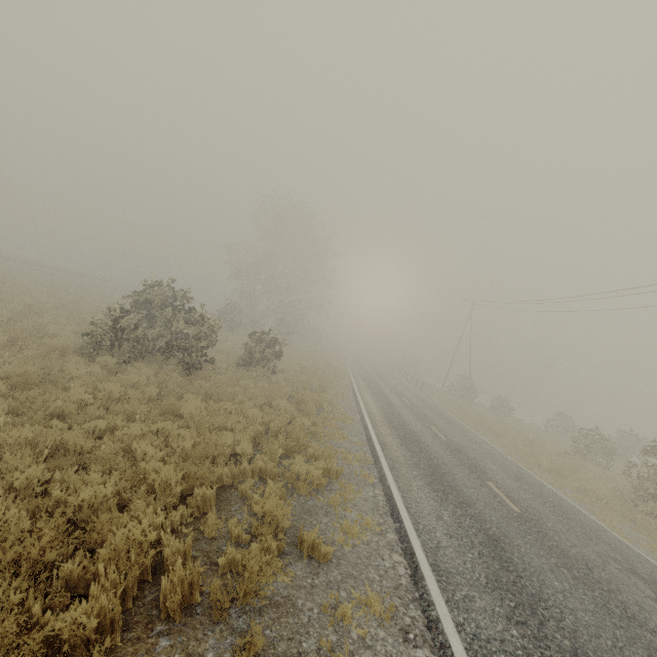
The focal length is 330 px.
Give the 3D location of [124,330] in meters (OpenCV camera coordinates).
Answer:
(-7.71, 0.06, 12.42)

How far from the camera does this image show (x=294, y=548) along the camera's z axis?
17.5ft

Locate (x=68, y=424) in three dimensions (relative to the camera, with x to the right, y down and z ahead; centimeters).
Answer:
(-544, 201, 686)

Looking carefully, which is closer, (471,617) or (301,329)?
(471,617)

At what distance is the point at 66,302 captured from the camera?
1973 centimetres

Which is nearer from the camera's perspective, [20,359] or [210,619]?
[210,619]

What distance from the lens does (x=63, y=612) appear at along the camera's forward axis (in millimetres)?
3393

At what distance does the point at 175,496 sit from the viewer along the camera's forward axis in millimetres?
5754

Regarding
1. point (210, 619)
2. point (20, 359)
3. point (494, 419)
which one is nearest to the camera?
point (210, 619)

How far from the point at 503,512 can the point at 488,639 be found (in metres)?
4.87

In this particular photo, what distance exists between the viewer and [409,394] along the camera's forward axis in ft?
87.7

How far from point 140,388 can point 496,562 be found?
997 centimetres

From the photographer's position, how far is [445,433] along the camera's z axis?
16.0m

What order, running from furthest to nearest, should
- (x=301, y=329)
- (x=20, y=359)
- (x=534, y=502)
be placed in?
1. (x=301, y=329)
2. (x=534, y=502)
3. (x=20, y=359)

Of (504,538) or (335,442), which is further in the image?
(335,442)

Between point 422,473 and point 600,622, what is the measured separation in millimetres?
4771

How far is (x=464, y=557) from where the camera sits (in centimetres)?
613

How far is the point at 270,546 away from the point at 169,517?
171cm

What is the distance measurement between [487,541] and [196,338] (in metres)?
11.9

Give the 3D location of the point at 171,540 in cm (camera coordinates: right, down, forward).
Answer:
(-216, 292, 452)

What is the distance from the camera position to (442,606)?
483cm
